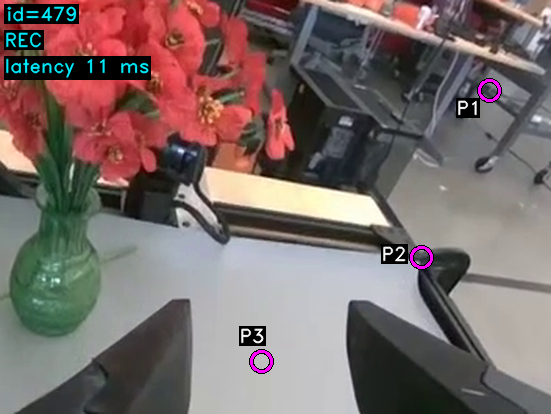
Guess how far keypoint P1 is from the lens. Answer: 399.1 cm
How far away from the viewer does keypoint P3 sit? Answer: 47.9 cm
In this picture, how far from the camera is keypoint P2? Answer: 69.5 cm
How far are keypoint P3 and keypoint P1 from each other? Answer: 399.1 cm
